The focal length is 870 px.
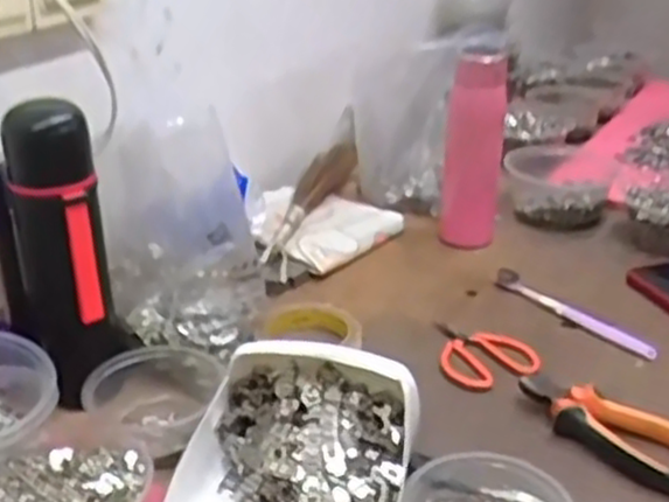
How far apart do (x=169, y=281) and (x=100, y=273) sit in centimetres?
14.5

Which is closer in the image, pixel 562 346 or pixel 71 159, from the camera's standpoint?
pixel 71 159

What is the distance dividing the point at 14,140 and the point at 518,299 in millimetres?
510

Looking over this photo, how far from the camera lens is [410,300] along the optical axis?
2.886 ft

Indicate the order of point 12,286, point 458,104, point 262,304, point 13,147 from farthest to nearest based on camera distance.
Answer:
1. point 458,104
2. point 262,304
3. point 12,286
4. point 13,147

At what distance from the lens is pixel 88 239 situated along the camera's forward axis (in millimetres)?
645

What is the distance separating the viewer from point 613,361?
0.798m

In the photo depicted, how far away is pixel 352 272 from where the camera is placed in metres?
0.904

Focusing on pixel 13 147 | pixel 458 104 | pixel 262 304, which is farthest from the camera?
pixel 458 104

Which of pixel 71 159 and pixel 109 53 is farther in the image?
pixel 109 53

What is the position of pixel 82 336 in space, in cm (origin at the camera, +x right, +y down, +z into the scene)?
(-21.3, 7.3, 73.1)

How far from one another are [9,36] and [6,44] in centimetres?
2.1

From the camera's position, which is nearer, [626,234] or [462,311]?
[462,311]

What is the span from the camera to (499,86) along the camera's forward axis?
98.1 cm

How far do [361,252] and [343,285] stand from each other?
77mm

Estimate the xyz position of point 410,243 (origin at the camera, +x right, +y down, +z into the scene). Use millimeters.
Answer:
(89, -9, 1026)

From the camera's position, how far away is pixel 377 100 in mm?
1133

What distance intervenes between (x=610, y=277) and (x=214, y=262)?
0.445 m

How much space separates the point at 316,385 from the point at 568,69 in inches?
46.01

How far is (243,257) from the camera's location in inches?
30.47

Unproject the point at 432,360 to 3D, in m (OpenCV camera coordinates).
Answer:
(0.090, 0.100, 0.801)

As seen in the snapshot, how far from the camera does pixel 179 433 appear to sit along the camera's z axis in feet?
2.204

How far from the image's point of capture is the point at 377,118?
117.0cm
